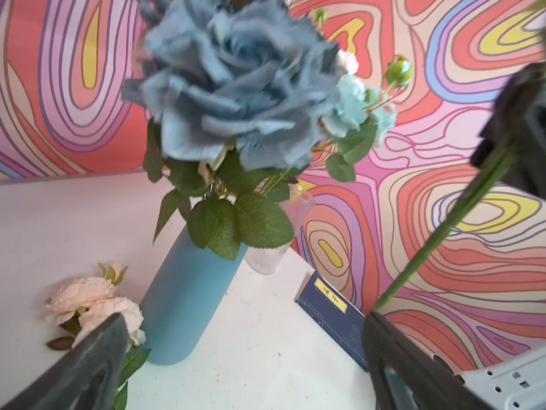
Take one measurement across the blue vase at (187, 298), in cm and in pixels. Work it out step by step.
Actual span ~ 9.0 cm
Endpoints: (153, 280), (214, 313)
Apparent span = sqrt((214 - 153)**2 + (313 - 280)**2) = 69 px
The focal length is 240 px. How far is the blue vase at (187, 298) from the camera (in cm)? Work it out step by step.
Depth = focal length * actual span / apparent span = 240 * 9.0 / 69 = 31.3 cm
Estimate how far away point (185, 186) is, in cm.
17.3
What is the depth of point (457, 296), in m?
0.591
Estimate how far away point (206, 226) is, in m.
0.185
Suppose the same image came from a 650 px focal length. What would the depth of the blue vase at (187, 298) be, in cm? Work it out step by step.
Depth = focal length * actual span / apparent span = 650 * 9.0 / 69 = 84.8 cm
